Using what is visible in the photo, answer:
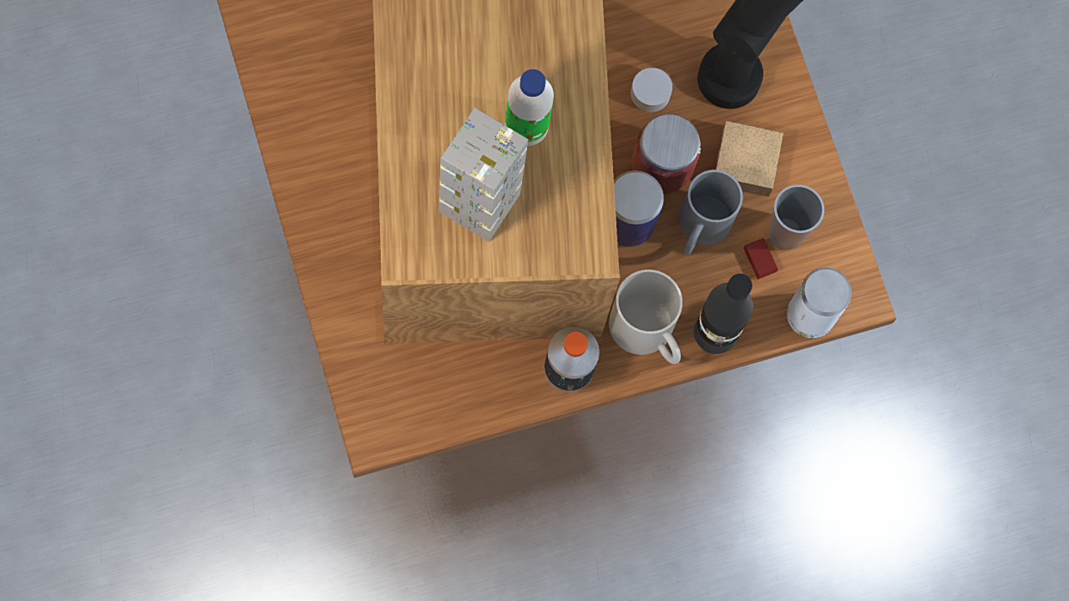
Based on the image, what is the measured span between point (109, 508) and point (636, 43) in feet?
3.75

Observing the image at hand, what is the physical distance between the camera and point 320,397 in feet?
11.66

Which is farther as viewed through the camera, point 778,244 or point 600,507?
point 600,507

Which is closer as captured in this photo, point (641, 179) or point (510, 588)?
point (641, 179)

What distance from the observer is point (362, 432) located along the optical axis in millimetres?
2903

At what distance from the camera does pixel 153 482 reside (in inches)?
137.95

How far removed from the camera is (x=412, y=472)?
3.53 m

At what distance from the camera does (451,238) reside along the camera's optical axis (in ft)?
8.81

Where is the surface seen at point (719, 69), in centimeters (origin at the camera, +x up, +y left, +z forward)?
(31.3, -25.1, 299.3)

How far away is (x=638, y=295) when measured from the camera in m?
2.97

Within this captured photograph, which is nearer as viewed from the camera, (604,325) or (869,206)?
(604,325)

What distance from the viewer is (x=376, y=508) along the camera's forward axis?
11.520 ft

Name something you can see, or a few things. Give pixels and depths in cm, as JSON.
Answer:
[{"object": "box", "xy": [482, 174], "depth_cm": 249.7}, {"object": "can", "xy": [818, 302], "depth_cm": 285.6}]

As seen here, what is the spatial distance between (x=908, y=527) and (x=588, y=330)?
886mm

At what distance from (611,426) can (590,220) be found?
920 mm

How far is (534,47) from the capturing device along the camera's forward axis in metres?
2.76

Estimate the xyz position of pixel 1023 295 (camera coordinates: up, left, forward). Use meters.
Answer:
(0.008, -0.811, 3.664)

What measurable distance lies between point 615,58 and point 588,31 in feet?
0.99
